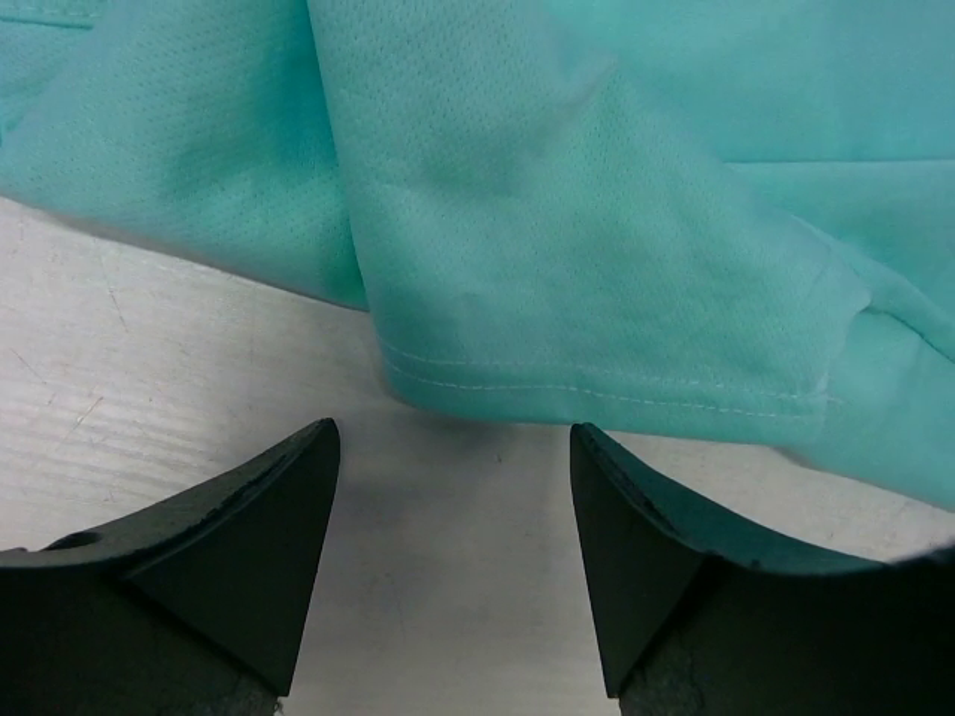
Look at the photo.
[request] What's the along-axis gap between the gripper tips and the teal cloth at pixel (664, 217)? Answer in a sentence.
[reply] Along the gripper's pointing direction, the teal cloth lies ahead of the fingertips by 3.9 centimeters.
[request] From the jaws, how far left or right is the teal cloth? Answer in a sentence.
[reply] With respect to the gripper tips, the lateral displacement of the teal cloth is 5.1 centimeters right.
